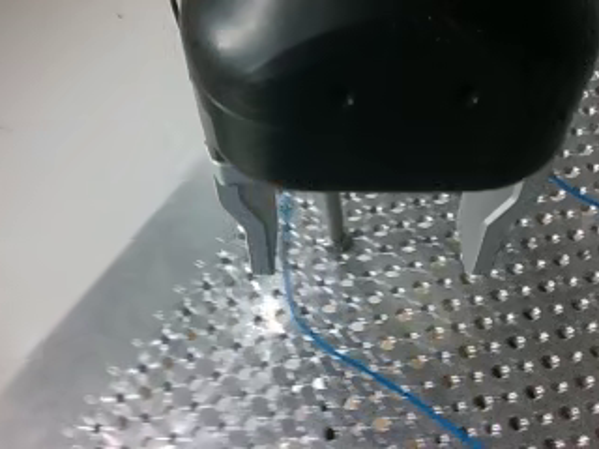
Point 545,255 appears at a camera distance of 321 mm.
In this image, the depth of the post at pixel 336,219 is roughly 311 mm.
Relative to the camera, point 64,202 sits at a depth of 379 mm.
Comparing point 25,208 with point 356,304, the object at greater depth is point 25,208.
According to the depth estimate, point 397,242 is 335 mm from the camera.
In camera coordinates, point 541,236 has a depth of 327 mm.
